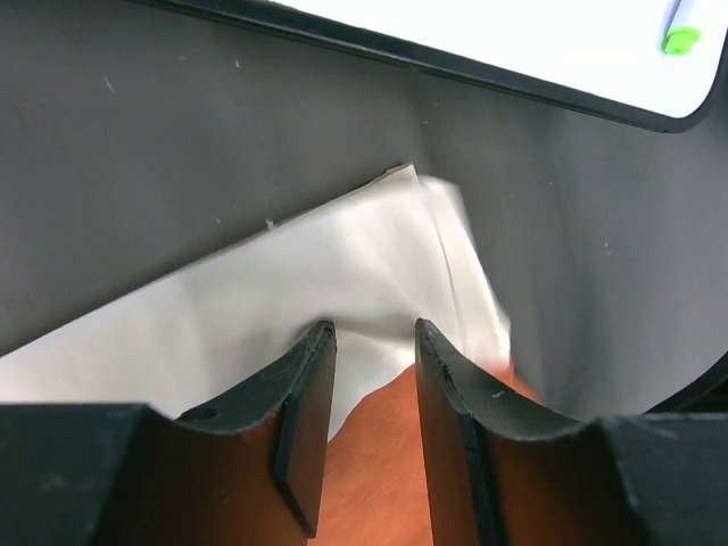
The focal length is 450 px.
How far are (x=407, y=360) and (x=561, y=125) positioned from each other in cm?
13.6

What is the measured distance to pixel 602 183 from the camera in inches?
9.02

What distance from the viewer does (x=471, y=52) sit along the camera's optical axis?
4.66 inches

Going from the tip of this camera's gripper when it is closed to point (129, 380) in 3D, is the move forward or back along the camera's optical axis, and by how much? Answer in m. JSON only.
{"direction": "back", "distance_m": 0.025}

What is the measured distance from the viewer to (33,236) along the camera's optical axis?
0.112 m

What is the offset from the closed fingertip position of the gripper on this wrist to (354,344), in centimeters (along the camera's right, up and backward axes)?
(-0.7, -0.6, -1.1)

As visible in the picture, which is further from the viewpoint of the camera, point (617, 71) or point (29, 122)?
point (617, 71)

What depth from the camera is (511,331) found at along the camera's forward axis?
0.200 meters

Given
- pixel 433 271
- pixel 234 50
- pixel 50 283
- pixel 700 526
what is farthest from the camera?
pixel 433 271

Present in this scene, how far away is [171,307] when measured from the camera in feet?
0.422

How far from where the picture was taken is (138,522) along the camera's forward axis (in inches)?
1.35

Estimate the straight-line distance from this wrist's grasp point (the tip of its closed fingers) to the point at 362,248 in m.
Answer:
0.030

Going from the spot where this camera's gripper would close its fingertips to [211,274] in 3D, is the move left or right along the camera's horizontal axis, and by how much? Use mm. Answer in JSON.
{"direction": "left", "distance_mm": 49}

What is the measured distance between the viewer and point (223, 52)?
133 mm

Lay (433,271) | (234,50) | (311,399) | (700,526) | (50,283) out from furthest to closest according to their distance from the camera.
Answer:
(433,271)
(234,50)
(50,283)
(311,399)
(700,526)

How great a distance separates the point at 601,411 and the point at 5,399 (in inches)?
9.93

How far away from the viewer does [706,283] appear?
0.287 meters

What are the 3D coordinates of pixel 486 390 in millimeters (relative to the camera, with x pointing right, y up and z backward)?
(23, -23, -87)

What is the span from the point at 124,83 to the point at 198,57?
0.073 ft

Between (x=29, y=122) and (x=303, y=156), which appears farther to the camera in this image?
(x=303, y=156)

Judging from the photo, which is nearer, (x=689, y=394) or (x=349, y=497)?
(x=349, y=497)

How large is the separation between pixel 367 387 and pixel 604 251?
5.97 inches

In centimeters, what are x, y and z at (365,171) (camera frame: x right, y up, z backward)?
(-0.1, 3.7, -15.9)

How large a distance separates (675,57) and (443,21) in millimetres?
99

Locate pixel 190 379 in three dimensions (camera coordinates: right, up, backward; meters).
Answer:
(-0.054, -0.032, -0.132)

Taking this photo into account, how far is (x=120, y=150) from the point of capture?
121 mm

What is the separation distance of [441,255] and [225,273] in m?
0.084
